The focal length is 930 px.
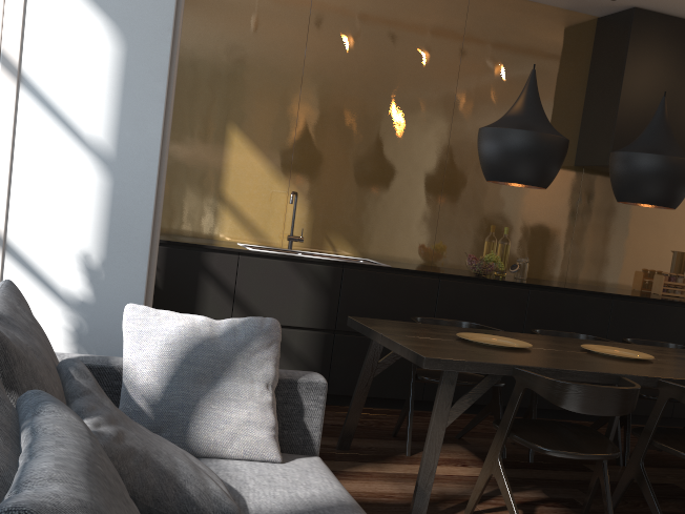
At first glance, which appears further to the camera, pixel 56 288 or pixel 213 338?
pixel 56 288

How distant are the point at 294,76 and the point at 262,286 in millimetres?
1495

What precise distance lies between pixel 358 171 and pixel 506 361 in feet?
9.17

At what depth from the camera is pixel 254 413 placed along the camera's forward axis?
2.71 metres

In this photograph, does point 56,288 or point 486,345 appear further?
point 486,345

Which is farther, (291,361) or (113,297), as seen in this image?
(291,361)

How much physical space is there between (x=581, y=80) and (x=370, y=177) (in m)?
1.73

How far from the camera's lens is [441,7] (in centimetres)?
635

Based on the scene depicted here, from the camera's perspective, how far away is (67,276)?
3.11m

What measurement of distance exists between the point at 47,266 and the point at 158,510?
1.31m

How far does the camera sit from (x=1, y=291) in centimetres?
244

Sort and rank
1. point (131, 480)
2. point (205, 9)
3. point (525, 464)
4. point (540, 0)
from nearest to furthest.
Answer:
1. point (131, 480)
2. point (525, 464)
3. point (205, 9)
4. point (540, 0)

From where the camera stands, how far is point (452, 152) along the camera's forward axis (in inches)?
254

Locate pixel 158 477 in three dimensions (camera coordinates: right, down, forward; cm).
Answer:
(-41, 49, 206)

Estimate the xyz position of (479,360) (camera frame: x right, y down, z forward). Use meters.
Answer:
(0.55, 0.41, 3.67)

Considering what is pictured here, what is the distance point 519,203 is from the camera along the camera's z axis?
664 cm

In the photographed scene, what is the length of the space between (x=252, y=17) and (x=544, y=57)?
6.77ft

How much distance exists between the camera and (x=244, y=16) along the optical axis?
6.01 meters

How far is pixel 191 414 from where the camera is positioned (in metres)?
2.64

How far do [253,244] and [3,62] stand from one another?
10.6ft

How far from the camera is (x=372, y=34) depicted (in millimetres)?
6243

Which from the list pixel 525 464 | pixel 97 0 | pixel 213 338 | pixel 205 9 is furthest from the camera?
pixel 205 9

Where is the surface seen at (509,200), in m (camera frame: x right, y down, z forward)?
(1.19, -0.40, 6.61)
